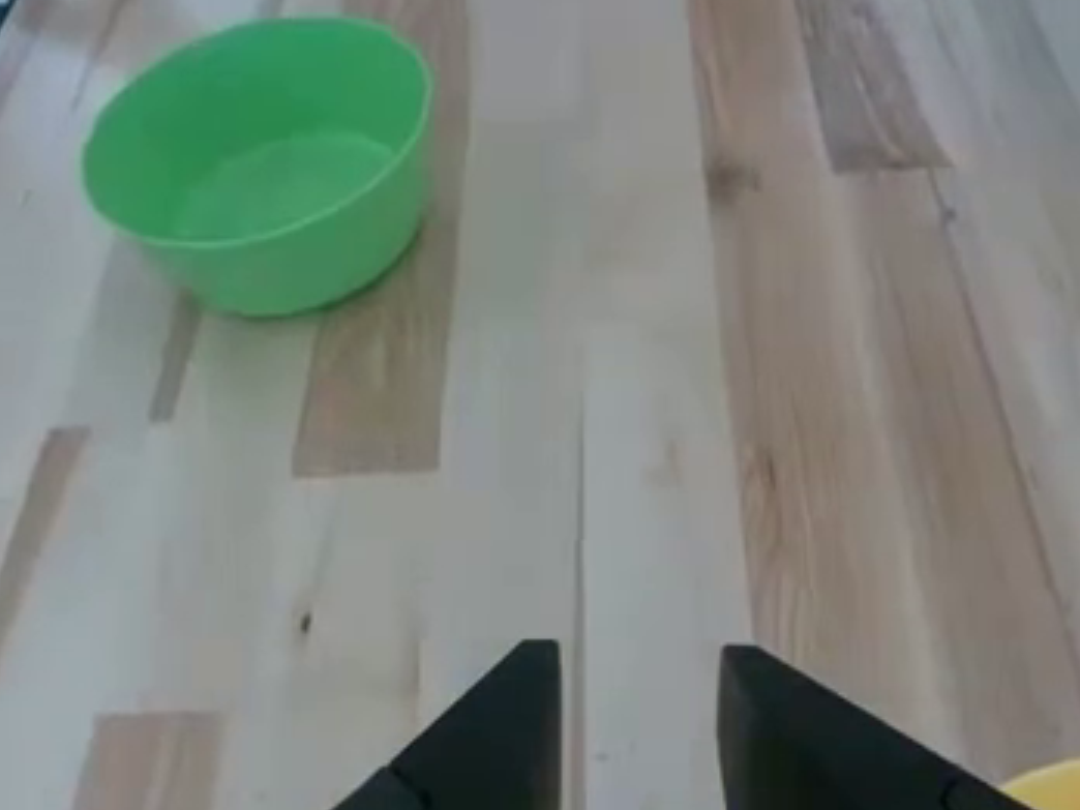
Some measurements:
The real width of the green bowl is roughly 11.6 cm.
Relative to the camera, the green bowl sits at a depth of 38.6 cm.
